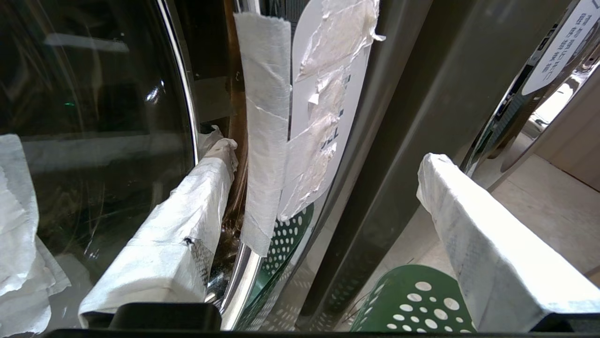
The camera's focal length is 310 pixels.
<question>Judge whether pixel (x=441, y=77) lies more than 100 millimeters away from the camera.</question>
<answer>yep</answer>
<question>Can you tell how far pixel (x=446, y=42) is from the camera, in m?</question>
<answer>Approximately 0.210 meters.</answer>
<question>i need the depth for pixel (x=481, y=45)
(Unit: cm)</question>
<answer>Looks like 21.4 centimeters.</answer>
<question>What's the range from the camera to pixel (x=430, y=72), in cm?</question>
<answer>22.4 centimeters, roughly.</answer>
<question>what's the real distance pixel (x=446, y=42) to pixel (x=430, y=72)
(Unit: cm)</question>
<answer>Roughly 2.3 centimeters.</answer>
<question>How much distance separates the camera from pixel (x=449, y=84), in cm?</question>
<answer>I'd estimate 23.2 centimeters.</answer>
